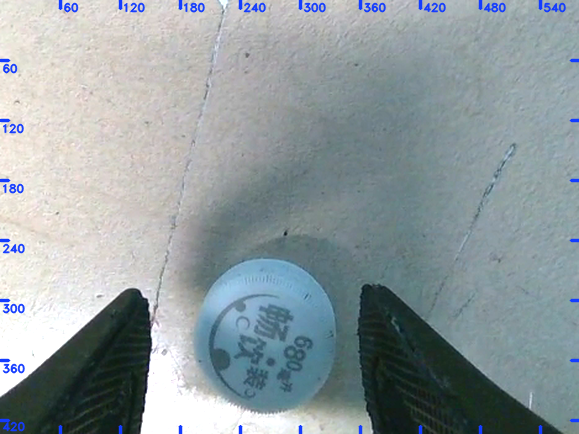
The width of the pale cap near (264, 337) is 1 in.
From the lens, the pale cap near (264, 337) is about 4 in away.
